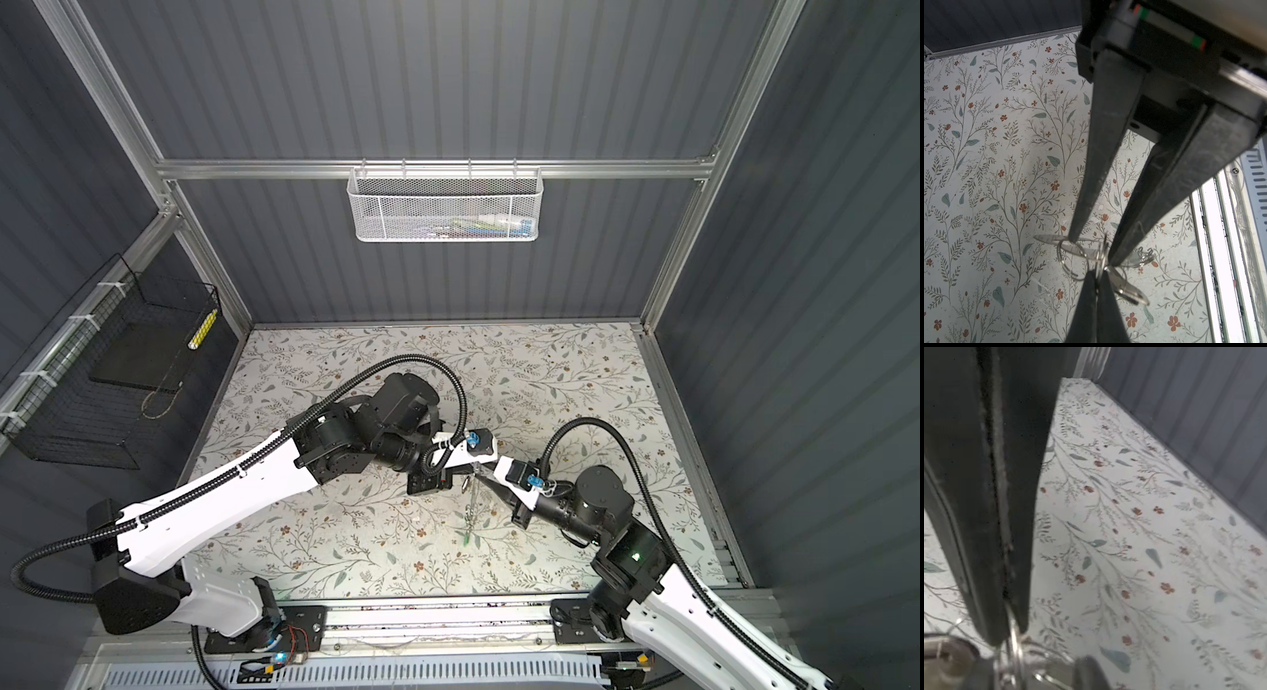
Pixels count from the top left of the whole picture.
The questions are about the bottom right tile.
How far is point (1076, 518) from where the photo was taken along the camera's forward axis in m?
0.564

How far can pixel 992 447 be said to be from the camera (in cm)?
8.6

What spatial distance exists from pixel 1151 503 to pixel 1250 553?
15.0cm

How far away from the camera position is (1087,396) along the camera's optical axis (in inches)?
33.94

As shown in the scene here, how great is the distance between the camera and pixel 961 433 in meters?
0.078

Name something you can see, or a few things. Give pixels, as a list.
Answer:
- small metal ring (1012, 675)

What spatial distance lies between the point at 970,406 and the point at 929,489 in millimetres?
38

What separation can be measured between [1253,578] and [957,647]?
557 mm

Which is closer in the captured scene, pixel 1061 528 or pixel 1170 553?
pixel 1061 528

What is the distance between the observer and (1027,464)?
8.9 centimetres

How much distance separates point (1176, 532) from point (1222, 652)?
17.1cm

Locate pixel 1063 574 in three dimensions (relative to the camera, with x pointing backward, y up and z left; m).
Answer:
(-0.486, -0.056, 0.040)

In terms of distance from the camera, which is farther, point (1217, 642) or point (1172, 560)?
point (1172, 560)

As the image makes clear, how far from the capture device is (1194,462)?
0.820m

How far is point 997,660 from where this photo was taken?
103 millimetres

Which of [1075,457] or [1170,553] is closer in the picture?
[1170,553]

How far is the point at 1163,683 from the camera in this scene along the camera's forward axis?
0.438m

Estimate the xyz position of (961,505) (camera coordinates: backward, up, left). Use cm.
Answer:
(-8.4, 0.3, 2.8)
